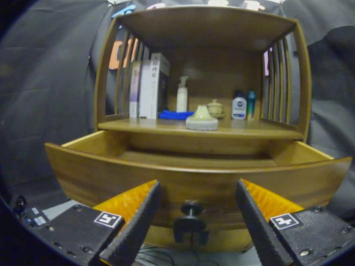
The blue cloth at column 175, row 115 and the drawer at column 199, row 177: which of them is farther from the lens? blue cloth
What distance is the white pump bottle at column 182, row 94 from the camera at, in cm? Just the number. 60.4
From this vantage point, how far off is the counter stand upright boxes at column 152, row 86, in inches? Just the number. 19.8
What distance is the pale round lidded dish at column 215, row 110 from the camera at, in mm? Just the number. 564
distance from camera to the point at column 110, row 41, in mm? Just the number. 322
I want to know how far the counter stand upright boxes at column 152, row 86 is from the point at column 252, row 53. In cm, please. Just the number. 48.8
